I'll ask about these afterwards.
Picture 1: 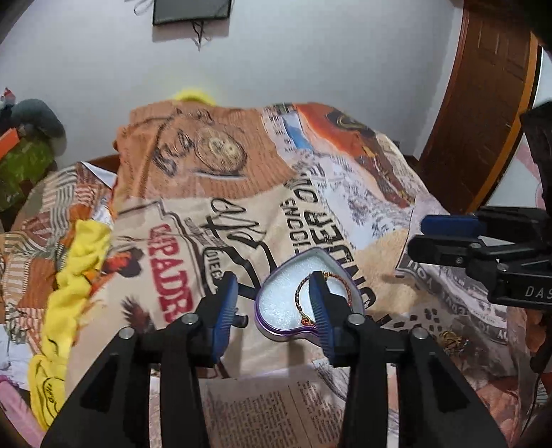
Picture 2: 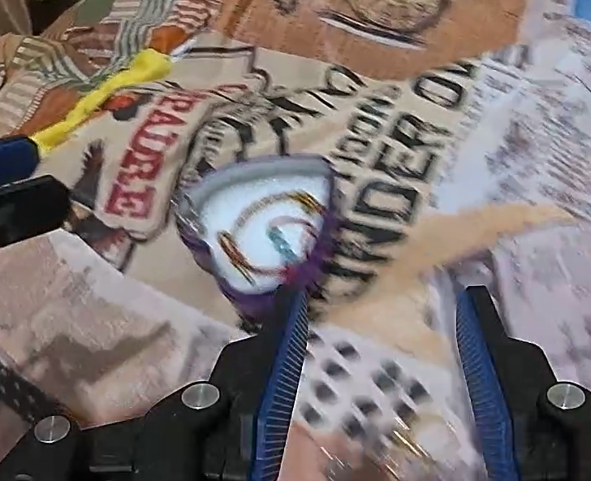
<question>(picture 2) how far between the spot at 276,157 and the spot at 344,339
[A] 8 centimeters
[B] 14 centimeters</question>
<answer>[B] 14 centimeters</answer>
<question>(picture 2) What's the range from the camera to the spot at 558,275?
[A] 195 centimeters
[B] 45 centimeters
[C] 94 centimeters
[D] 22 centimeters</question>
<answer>[D] 22 centimeters</answer>
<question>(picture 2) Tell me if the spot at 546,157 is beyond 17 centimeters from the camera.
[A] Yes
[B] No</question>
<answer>[A] Yes</answer>
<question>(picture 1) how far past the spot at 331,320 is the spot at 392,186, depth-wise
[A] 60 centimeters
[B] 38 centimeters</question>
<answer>[B] 38 centimeters</answer>
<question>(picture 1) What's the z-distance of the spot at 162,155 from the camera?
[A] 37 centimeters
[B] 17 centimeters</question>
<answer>[A] 37 centimeters</answer>
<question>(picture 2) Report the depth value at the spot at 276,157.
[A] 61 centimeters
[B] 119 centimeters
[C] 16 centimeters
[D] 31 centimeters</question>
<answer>[D] 31 centimeters</answer>
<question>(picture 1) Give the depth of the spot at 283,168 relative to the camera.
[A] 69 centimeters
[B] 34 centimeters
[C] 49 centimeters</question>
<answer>[C] 49 centimeters</answer>
